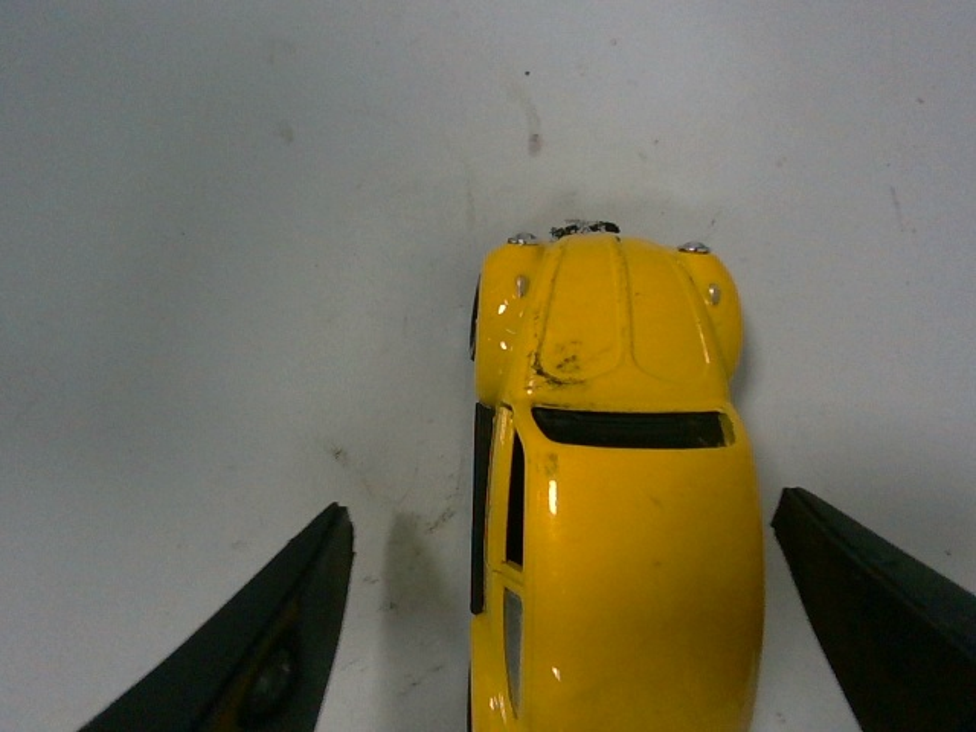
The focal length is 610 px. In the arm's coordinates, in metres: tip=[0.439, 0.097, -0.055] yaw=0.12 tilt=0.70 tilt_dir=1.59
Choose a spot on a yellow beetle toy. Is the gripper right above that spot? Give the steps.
Yellow beetle toy: at (618, 505)
Where the gripper would land: (536, 509)
Error right in the picture ≈ 0.009 m
Error up in the picture ≈ 0.002 m
Picture right, in the arm's axes = (cos(yaw), sin(yaw)) = (cos(0.12), sin(0.12)) = (0.993, 0.120)
Picture up, in the arm's axes = (-sin(yaw), cos(yaw)) = (-0.120, 0.993)
Move = error right × picture right + error up × picture up = 0.009 × (0.993, 0.120) + 0.002 × (-0.120, 0.993) = (0.009, 0.003) m
New position = tip + move = (0.439, 0.097) + (0.009, 0.003) = (0.448, 0.100) m
Length of the move = √(0.009² + 0.003²) = 0.009 m
Lined up (within 0.02 m)? 0.009 < 0.02, so yes
